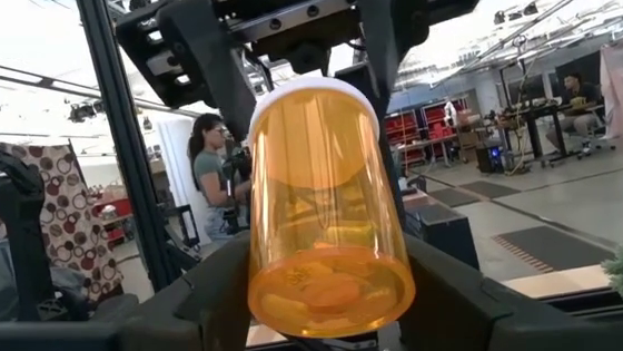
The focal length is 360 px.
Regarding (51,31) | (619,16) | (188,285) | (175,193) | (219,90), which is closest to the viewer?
(188,285)

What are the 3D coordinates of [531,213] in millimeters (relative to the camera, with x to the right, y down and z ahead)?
(2166, 375, 3628)

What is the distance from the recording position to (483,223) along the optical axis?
3749 mm

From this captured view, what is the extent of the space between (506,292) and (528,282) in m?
0.673

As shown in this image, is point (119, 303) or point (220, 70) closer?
point (220, 70)

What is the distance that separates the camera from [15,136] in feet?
11.570

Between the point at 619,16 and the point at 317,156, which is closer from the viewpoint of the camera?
the point at 317,156

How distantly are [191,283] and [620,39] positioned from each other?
6555 mm

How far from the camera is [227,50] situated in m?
0.160

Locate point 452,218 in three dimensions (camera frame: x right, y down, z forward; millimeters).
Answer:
(890, 276, 2319)

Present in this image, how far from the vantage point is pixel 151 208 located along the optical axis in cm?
53.6

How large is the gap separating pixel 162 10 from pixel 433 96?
5460 millimetres

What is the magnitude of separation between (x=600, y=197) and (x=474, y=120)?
6.577 feet

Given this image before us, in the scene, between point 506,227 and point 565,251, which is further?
point 506,227

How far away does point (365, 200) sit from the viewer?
0.301 ft

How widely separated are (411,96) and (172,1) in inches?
211.18

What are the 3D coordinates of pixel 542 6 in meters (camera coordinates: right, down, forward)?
(3.109, -2.281, 4.984)

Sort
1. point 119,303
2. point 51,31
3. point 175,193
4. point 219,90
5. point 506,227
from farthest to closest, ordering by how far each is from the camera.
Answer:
point 175,193 > point 506,227 > point 51,31 > point 119,303 > point 219,90

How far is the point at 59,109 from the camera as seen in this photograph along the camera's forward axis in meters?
3.940

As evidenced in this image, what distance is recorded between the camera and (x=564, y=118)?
521.0 cm

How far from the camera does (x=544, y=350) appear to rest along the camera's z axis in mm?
52

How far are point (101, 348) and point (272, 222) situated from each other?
0.058 m

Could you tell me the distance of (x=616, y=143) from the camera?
540.4 centimetres
